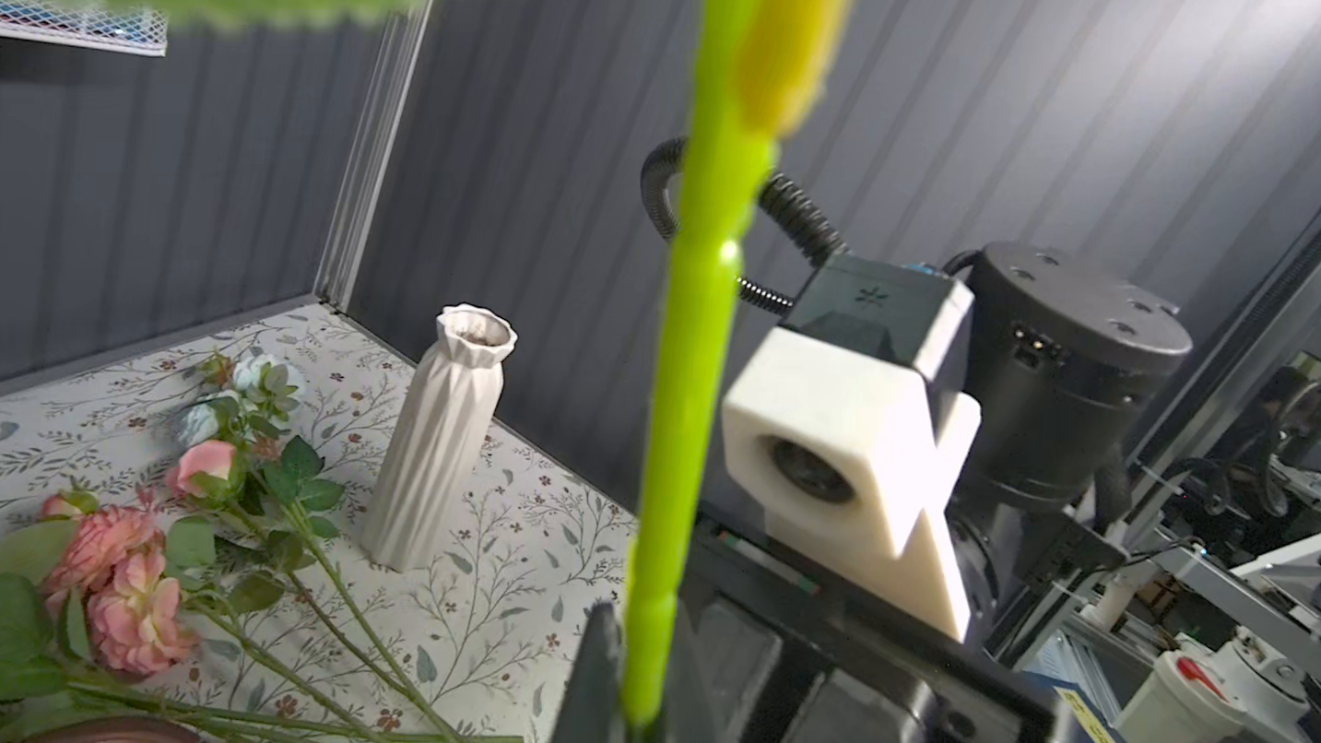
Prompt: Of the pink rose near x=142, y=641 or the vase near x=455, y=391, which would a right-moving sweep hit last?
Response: the vase

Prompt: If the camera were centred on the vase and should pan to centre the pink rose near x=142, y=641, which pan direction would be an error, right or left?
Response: right

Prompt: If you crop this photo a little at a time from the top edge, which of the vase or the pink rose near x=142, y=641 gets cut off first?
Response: the vase

